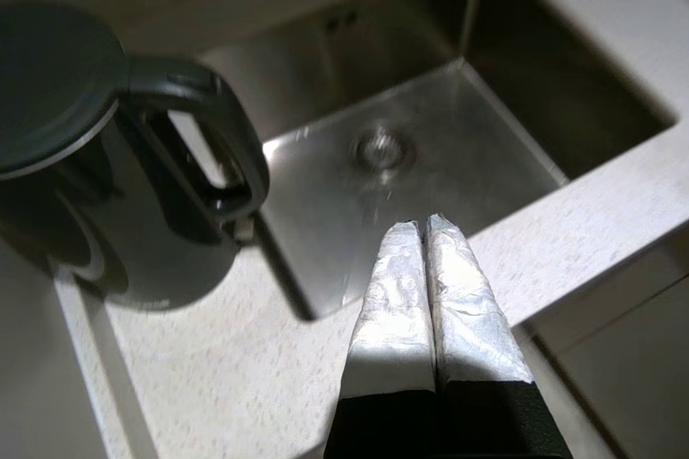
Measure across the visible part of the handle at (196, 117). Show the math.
True size ≈ 13.0 cm
Endpoints: (152, 57), (260, 204)
Size in the image = sqrt((260 - 152)^2 + (204 - 57)^2) = 182 px
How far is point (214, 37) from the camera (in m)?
0.577
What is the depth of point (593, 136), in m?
0.648
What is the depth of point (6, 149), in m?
0.254
